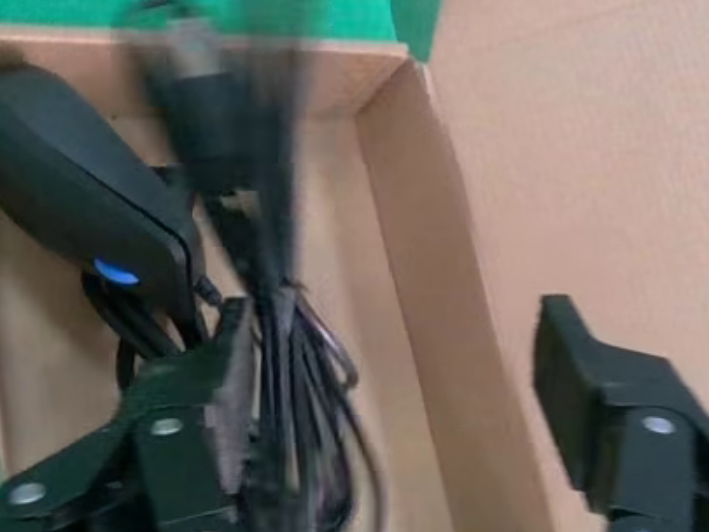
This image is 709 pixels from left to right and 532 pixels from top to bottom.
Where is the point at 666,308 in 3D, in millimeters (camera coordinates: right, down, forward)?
(111, 15, 271)

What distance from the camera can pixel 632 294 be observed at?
0.27 metres

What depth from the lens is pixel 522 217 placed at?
0.28 meters

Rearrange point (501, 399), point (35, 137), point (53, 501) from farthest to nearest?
point (501, 399) → point (35, 137) → point (53, 501)

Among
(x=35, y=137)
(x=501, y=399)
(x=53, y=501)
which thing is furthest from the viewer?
(x=501, y=399)

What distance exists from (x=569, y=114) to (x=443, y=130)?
47 millimetres

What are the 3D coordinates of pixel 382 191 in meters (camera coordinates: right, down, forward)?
(0.012, -0.032, 0.331)

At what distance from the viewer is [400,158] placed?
0.32 m

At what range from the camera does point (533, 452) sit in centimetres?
26.8

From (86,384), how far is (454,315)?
139mm

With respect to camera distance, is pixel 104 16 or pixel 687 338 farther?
pixel 104 16

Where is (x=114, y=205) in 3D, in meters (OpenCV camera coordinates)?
(-0.072, -0.018, 0.230)

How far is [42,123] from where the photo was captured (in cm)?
23.4

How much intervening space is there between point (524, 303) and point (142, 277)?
13.4 centimetres

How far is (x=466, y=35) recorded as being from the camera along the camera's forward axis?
29.5cm

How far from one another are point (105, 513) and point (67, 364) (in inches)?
7.12

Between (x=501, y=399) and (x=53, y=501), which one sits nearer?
(x=53, y=501)

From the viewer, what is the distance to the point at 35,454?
0.25 metres

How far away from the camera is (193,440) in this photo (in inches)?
4.24

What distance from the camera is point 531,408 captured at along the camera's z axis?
27.0cm

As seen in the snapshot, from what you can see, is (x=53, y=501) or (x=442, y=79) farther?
(x=442, y=79)

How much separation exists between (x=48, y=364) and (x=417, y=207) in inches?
5.99

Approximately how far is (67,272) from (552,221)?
17.8 centimetres
